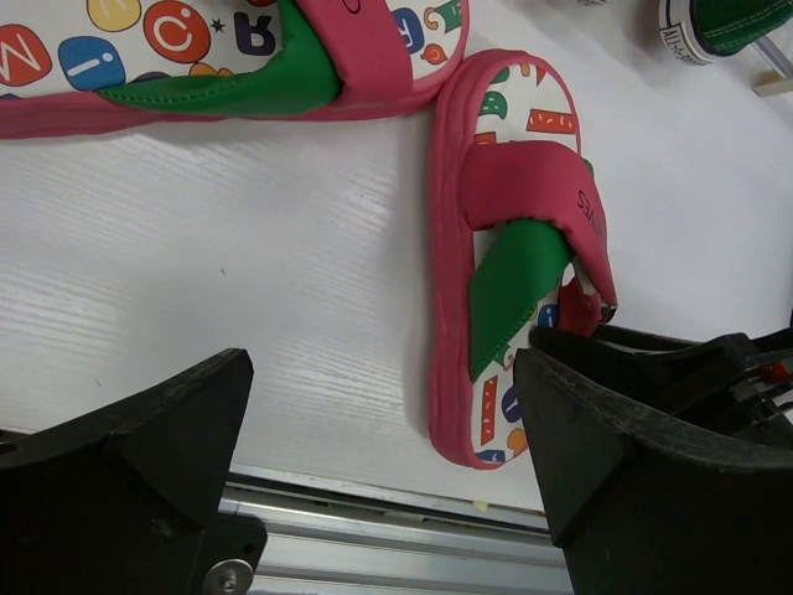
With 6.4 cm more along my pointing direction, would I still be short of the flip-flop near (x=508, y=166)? yes
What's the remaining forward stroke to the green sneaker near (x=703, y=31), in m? 0.233 m
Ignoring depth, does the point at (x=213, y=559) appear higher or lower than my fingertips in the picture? lower
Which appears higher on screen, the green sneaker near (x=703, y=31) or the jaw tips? the green sneaker near (x=703, y=31)
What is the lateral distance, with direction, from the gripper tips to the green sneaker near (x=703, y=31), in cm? right 19.3 cm
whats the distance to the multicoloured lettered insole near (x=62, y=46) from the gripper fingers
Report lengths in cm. 17.7 cm
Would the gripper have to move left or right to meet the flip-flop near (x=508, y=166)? right
